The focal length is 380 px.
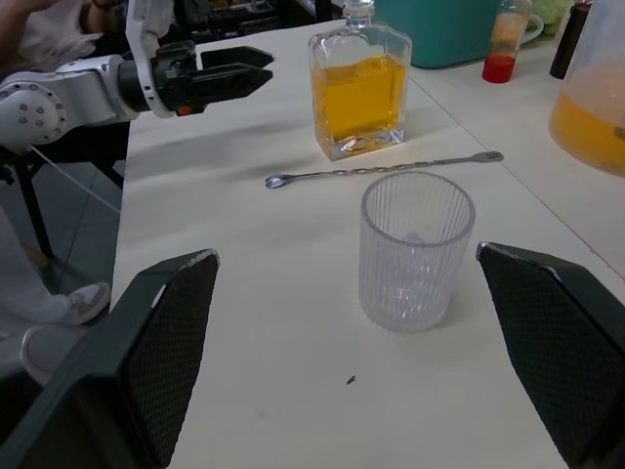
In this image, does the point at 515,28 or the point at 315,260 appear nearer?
the point at 315,260

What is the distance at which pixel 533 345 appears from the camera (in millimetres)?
81

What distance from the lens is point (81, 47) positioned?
1.027m

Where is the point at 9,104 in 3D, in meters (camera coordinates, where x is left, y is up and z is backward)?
(0.265, 0.110, -0.327)

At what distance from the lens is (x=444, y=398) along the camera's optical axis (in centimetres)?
24.2

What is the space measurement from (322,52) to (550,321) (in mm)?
350

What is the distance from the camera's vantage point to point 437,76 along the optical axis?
1.779 ft

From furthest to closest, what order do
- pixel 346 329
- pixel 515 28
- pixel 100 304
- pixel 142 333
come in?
pixel 100 304 → pixel 515 28 → pixel 346 329 → pixel 142 333

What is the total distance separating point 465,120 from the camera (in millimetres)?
463

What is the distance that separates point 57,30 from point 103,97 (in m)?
0.906

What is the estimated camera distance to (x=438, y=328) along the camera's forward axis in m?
0.276

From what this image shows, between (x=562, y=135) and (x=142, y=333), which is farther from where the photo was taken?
(x=562, y=135)

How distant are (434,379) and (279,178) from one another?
242 millimetres

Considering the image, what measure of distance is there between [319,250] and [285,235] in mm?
36

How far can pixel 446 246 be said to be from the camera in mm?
208

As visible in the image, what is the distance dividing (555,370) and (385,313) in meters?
0.195

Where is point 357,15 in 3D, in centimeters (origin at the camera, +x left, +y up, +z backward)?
(-4.0, 20.5, -36.1)

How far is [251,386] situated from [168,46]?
303 millimetres

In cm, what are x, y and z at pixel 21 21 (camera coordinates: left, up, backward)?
(68.9, 49.2, -88.8)

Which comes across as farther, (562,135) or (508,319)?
(562,135)

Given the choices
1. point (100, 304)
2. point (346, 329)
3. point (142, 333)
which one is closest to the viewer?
point (142, 333)

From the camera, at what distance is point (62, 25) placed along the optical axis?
1.003 metres

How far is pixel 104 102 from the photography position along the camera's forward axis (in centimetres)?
35.4
